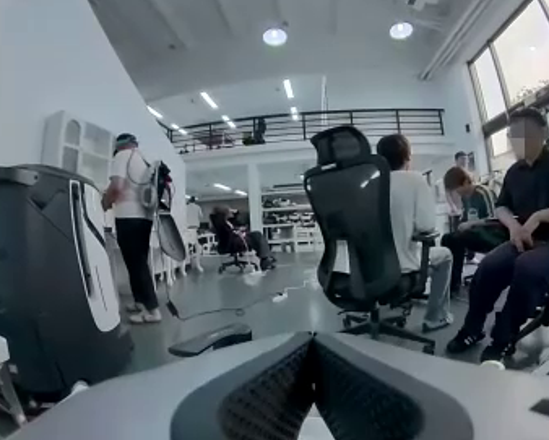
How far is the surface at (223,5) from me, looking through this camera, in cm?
469.4 cm
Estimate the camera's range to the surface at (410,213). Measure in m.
1.105 m
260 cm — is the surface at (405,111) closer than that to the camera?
no
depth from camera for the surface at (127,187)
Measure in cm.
193.3 cm
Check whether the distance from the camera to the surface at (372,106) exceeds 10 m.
no
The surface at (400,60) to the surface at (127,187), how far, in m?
7.209 m
